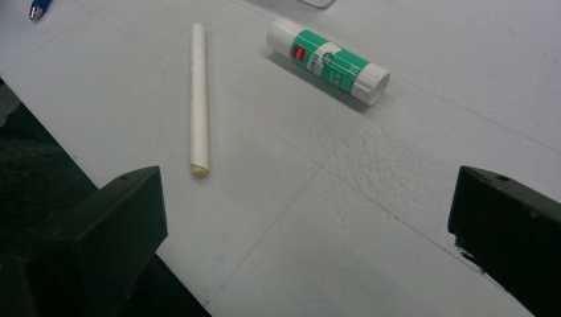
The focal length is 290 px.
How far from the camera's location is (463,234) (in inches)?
3.42

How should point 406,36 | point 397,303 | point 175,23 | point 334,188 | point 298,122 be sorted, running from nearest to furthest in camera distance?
point 397,303, point 334,188, point 298,122, point 406,36, point 175,23

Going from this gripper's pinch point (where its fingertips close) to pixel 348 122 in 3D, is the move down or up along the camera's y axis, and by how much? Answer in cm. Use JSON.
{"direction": "up", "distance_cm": 3.2}

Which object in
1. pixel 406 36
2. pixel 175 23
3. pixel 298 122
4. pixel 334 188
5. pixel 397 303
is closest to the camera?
pixel 397 303

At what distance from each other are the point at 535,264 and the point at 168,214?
182mm

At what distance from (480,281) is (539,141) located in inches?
3.86

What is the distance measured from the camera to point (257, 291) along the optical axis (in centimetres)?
16.1

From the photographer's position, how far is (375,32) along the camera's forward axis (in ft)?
0.774

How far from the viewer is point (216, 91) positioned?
230 millimetres

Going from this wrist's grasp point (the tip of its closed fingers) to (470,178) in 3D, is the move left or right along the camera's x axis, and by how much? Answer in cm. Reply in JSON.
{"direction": "right", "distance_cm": 4.7}

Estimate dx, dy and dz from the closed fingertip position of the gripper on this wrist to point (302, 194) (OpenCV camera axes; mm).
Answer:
(5, 17, 70)

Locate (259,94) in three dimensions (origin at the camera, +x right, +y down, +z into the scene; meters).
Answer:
(-0.015, -0.049, 0.223)

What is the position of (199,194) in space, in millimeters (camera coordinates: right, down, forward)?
(-54, 25, 193)

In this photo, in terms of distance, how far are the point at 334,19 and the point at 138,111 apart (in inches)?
7.21

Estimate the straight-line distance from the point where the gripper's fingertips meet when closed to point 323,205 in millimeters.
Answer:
71

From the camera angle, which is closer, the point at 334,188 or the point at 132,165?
the point at 334,188

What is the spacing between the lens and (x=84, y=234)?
5.5 centimetres

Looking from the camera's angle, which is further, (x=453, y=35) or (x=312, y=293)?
(x=453, y=35)

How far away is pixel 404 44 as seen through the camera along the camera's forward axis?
0.226 meters

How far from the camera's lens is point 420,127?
0.192m

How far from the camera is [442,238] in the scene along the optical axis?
0.525 ft

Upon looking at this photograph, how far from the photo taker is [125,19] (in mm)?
291

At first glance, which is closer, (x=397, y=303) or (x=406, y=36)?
(x=397, y=303)

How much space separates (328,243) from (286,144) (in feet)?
0.236

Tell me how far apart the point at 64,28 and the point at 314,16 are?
0.260 m

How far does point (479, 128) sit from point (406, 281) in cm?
11.1

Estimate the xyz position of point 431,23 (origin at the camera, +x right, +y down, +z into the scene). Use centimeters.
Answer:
(12.4, -11.0, 23.2)
